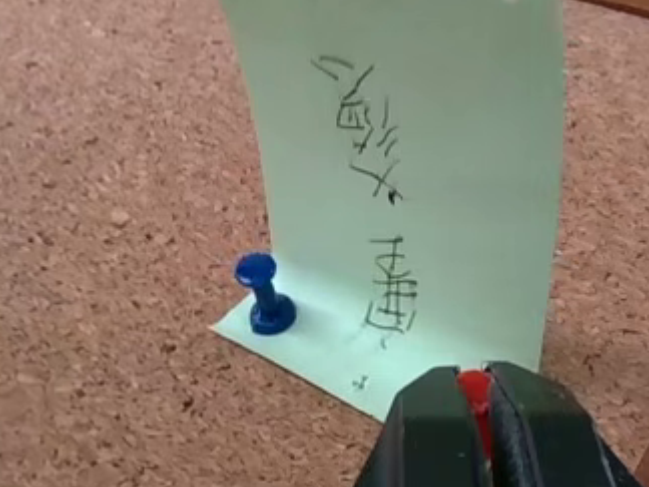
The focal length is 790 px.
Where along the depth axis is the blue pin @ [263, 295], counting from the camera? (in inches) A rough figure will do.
The depth is 5in.
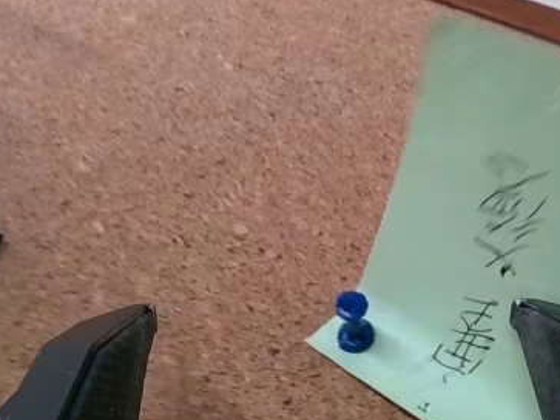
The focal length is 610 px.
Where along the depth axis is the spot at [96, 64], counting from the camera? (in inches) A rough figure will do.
The depth is 8in.
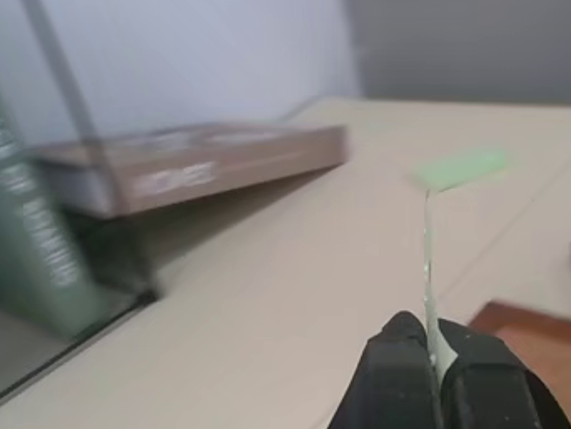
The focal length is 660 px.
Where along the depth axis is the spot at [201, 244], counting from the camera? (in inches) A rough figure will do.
The depth is 24in.
